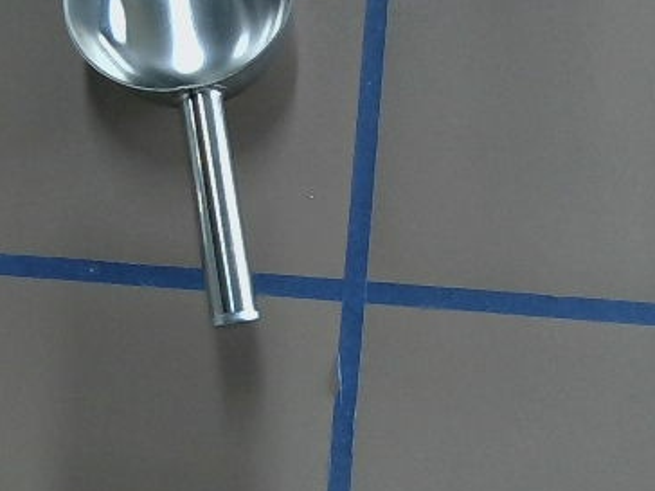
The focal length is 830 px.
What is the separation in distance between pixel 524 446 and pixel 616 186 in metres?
0.122

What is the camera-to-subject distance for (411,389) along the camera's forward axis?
0.370m

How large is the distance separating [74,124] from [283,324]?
0.434 feet

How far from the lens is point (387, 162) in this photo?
375mm

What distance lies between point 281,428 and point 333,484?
0.109 feet

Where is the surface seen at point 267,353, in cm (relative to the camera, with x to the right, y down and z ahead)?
(-2.7, 4.8, 37.2)

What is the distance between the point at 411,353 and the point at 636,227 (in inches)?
4.51

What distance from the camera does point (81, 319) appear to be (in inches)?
14.72

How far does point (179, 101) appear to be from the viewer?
336 mm

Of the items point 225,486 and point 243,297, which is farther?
point 225,486

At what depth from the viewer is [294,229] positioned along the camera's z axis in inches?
14.74

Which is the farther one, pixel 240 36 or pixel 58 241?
pixel 58 241

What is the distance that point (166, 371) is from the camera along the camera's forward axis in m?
0.372

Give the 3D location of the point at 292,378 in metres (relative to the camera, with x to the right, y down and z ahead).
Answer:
(-0.016, 0.059, 0.371)

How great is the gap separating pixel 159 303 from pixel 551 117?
0.641 feet

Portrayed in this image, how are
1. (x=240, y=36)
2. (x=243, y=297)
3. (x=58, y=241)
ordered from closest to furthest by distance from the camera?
(x=243, y=297) → (x=240, y=36) → (x=58, y=241)

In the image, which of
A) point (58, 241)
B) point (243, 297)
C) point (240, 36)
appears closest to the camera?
point (243, 297)

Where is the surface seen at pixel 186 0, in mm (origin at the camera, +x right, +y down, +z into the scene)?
(-62, -107, 358)

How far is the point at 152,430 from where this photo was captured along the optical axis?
1.218 feet

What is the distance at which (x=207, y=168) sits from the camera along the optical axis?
326 mm

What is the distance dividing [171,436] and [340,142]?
151 millimetres

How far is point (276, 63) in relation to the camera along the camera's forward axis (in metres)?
0.378
